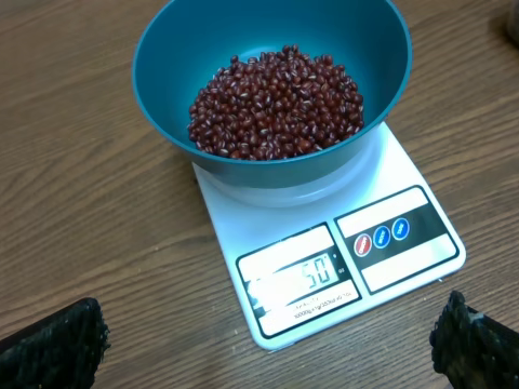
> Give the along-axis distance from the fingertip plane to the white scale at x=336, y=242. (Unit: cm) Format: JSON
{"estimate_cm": 12.9}
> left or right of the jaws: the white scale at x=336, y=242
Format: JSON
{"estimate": "right"}
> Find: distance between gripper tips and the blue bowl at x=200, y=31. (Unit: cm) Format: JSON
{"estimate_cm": 23.3}
